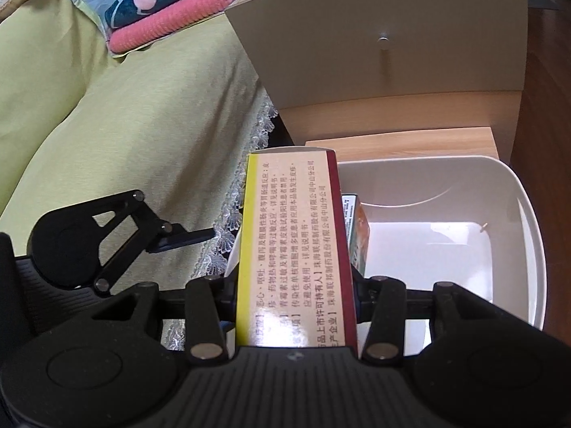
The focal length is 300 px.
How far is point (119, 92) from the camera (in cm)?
50.3
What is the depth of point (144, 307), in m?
0.069
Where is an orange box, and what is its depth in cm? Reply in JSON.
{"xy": [360, 240], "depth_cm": 31.6}
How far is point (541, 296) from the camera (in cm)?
16.3
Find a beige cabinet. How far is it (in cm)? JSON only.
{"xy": [382, 41], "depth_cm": 33.1}
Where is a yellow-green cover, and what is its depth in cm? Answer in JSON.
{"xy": [99, 115], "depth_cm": 46.7}
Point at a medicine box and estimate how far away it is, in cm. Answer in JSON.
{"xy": [297, 248], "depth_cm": 9.6}
